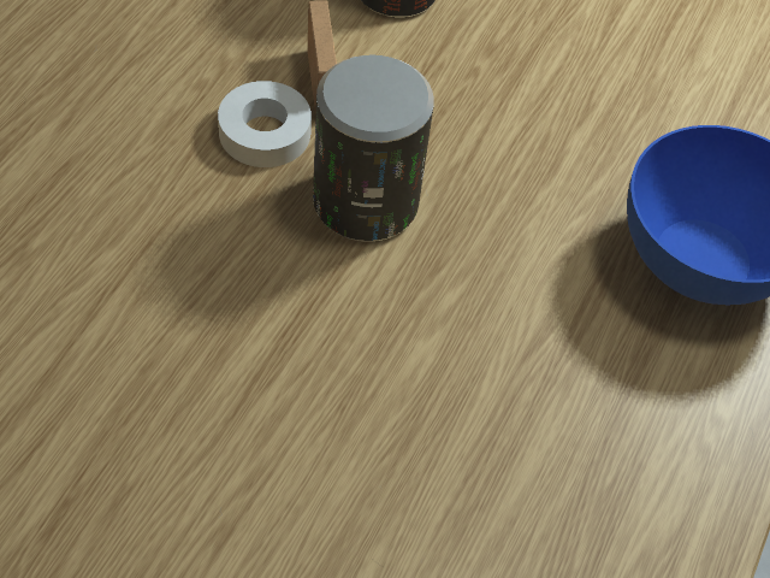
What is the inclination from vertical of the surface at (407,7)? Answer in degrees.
Approximately 0 degrees
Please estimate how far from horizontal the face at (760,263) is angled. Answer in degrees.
Approximately 42 degrees
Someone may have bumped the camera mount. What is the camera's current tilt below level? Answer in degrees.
Approximately 55 degrees
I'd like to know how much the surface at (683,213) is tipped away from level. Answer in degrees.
Approximately 42 degrees
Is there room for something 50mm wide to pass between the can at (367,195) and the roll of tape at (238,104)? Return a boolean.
False
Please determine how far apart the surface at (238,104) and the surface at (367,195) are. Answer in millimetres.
Approximately 144mm
